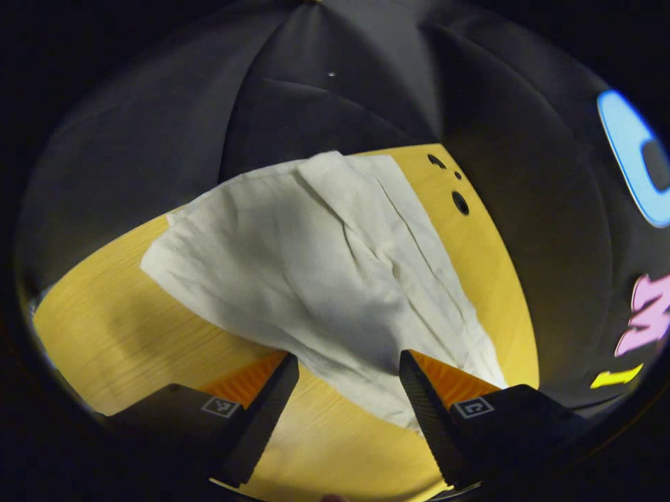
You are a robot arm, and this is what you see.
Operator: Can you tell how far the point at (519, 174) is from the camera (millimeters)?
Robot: 315 millimeters
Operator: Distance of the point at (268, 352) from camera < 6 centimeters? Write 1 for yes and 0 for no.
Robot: 0
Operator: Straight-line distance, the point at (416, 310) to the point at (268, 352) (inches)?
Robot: 5.7 inches
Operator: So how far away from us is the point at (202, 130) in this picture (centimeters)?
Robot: 29.2 centimeters
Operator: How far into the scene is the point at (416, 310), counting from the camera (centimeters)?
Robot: 20.5 centimeters
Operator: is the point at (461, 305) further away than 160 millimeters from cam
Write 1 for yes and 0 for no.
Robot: 1
